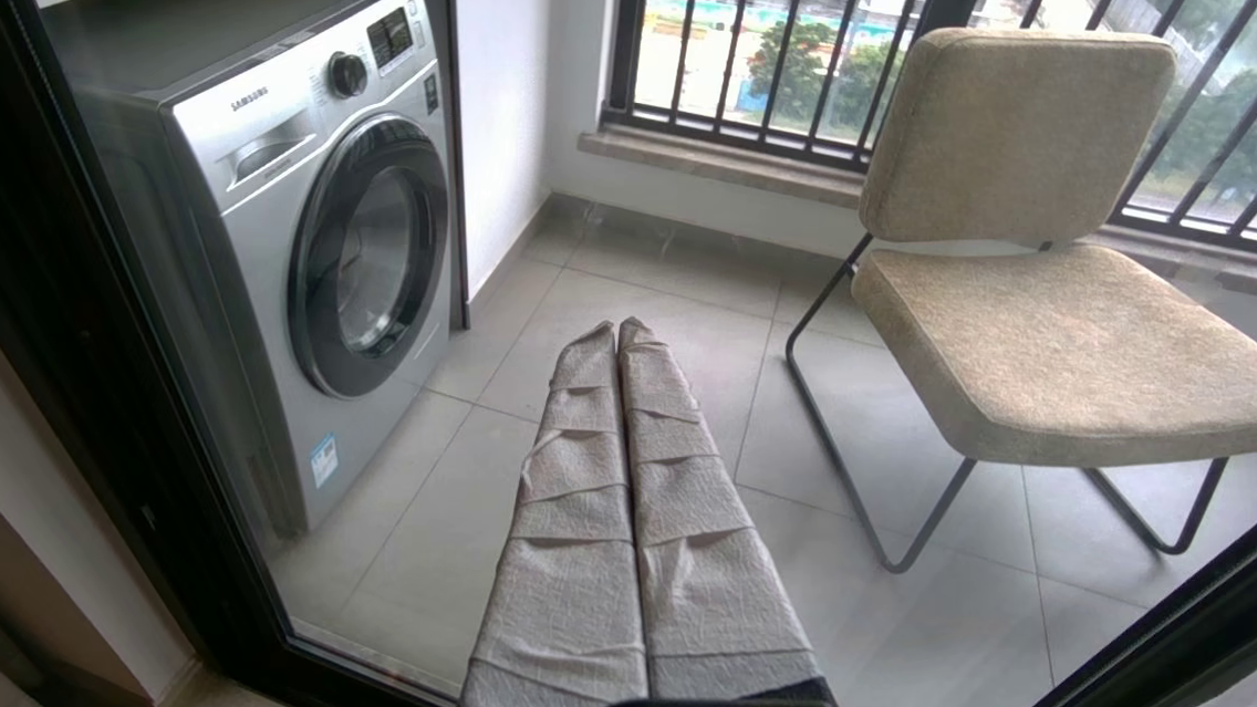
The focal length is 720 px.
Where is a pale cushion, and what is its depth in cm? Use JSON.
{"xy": [1022, 110], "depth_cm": 129.0}
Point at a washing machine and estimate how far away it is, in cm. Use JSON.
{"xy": [260, 93], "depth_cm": 87.1}
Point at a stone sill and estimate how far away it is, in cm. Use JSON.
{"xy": [1175, 257], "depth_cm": 162.3}
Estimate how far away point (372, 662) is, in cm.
109.2
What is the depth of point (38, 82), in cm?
50.7
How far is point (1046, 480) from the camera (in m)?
1.47
